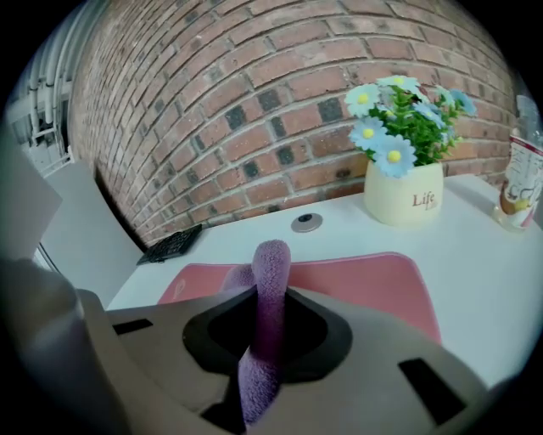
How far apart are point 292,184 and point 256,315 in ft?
0.853

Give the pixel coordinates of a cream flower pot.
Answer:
[404,191]

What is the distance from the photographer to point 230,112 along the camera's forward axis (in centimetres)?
21.4

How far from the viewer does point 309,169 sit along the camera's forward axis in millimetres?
257

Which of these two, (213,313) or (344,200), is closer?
(213,313)

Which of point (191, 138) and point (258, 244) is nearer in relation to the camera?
point (258, 244)

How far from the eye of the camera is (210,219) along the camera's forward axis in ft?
1.323

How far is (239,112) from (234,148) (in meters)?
0.077

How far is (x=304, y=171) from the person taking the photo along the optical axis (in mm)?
262

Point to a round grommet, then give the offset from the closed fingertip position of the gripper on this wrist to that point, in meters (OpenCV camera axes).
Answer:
[306, 223], offset (0.069, -0.049, 0.118)

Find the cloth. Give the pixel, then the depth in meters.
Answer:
(270, 279), 0.092 meters

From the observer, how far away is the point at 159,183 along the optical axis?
1.176 feet

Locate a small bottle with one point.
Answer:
(520, 183)

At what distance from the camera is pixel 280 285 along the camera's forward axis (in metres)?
0.091

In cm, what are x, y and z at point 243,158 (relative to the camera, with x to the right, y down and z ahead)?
(-6.5, -14.4, 27.0)

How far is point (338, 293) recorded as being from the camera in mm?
108

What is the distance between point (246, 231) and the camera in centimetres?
29.0

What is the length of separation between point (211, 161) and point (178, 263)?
0.920 ft

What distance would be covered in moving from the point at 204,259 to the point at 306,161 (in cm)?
30.4

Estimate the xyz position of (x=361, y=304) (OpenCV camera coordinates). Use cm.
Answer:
(8.0, 7.4, 9.0)

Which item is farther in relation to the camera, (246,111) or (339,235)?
(246,111)
